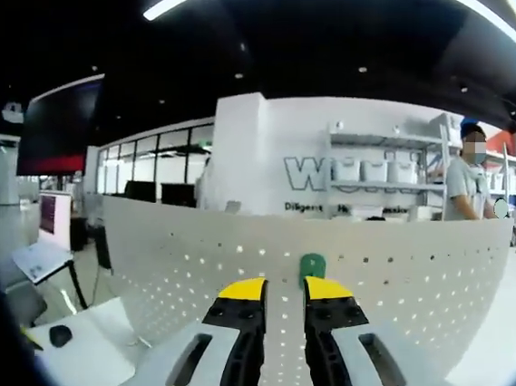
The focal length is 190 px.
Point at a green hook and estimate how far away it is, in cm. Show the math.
Pixel: (312, 265)
Endpoints: (299, 270), (325, 270)
Apparent span = 325 − 299 = 26 px
Real span ≈ 2.5 cm
Depth = focal length × real span / apparent span = 190 × 2.5 / 26 = 18.3 cm
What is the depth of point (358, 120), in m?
2.485
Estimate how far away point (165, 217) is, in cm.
21.6
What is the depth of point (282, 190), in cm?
271.5
